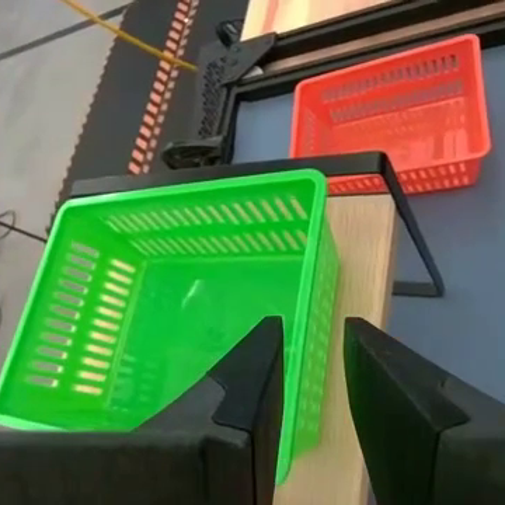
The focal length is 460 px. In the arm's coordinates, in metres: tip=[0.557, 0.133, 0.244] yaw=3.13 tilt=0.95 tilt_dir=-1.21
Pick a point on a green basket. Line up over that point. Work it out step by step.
Green basket: pixel (162, 309)
Going straight down, the gripper lands at: (460, 445)
Offset right in the image ≈ -0.132 m
Offset up in the image ≈ 0.065 m
Image right, in the arm's axes = (cos(yaw), sin(yaw)) = (cos(3.13), sin(3.13)) = (-1.000, 0.012)
Image up, in the arm's axes = (-sin(yaw), cos(yaw)) = (-0.012, -1.000)
Move = offset right × image right + offset up × image up = -0.132 × (-1.000, 0.012) + 0.065 × (-0.012, -1.000) = (0.131, -0.067) m
New position = tip + move = (0.557, 0.133) + (0.131, -0.067) = (0.688, 0.066) m
Length of the move = √(0.131² + (-0.067)²) = 0.147 m
Lined up before the move (within 0.02 m)? 0.147 ≥ 0.02, so no
